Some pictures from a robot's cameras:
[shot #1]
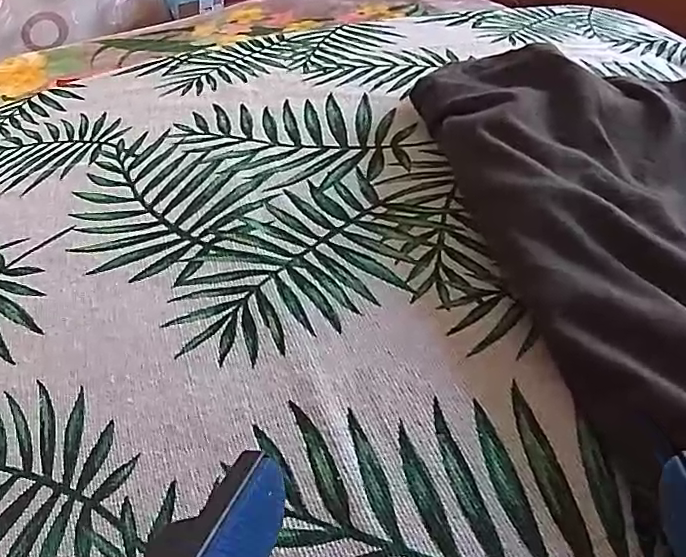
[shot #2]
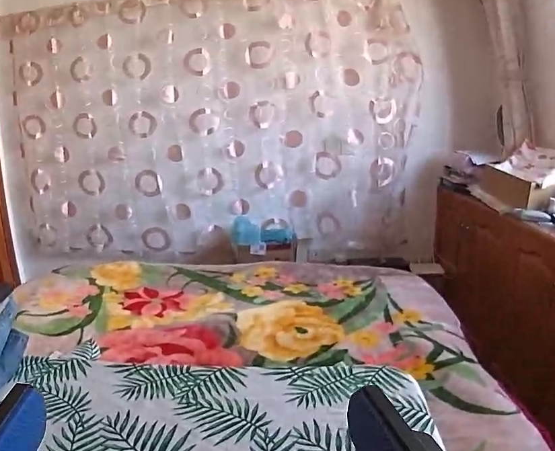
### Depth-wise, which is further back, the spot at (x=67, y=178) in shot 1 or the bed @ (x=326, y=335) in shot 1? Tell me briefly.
The spot at (x=67, y=178) in shot 1.

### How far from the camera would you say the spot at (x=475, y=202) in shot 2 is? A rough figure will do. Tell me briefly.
Close to 73 in.

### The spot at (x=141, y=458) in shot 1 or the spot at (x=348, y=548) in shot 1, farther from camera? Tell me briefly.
It would be the spot at (x=141, y=458) in shot 1.

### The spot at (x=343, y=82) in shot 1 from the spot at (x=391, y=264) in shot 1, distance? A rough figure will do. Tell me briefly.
The distance is about 6 in.

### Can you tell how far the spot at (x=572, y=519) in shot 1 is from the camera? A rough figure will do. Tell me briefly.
About 5 in from the camera.

